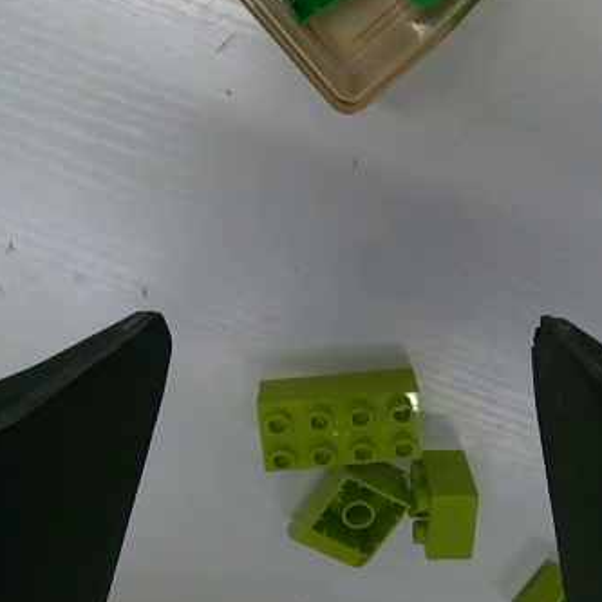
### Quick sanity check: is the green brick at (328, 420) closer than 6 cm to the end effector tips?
No

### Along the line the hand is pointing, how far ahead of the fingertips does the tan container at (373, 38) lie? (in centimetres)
Around 13.5 cm to go.

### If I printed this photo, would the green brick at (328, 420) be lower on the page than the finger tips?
Yes.

